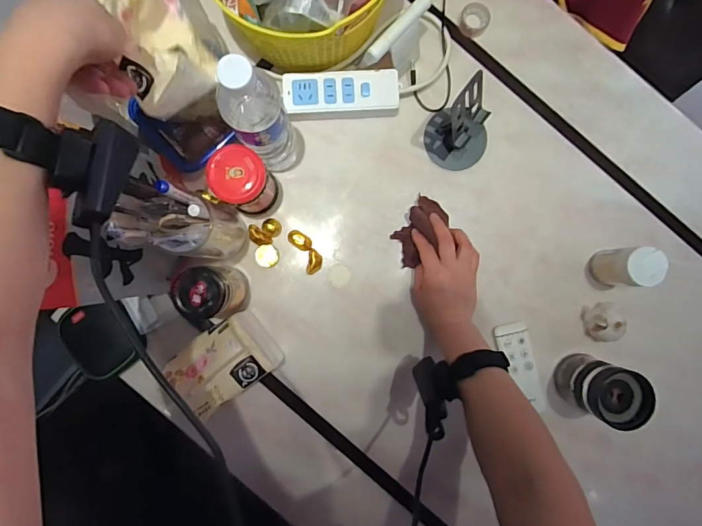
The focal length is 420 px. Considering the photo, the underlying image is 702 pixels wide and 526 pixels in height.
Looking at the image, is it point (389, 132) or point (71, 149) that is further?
point (389, 132)

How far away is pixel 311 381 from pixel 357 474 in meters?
0.148

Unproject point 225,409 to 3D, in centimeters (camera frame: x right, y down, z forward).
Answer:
(-17.5, 20.4, 58.2)

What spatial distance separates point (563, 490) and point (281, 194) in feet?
1.548

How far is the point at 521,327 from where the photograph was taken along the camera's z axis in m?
0.592

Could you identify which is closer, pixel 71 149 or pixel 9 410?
pixel 9 410

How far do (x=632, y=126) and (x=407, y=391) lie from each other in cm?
51.2

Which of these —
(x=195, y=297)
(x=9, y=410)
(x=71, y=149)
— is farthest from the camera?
(x=195, y=297)

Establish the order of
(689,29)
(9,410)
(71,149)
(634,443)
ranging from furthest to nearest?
1. (634,443)
2. (689,29)
3. (71,149)
4. (9,410)

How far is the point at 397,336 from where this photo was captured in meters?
0.602

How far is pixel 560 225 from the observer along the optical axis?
61.4cm

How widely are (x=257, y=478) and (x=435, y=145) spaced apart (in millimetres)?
539

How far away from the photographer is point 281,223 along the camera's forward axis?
23.41 inches

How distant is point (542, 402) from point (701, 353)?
0.951 ft

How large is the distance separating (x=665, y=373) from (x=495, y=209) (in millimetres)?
382

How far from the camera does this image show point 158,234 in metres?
0.421

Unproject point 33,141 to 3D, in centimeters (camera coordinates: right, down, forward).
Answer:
(-19.4, -7.4, 25.5)

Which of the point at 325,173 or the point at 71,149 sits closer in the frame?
the point at 71,149

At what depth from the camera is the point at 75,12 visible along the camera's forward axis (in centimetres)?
29.7

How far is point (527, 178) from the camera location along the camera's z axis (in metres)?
0.602

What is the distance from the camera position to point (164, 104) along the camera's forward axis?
413mm

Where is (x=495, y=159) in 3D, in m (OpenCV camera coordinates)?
(0.207, -0.148, 0.598)

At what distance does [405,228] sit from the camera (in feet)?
1.970
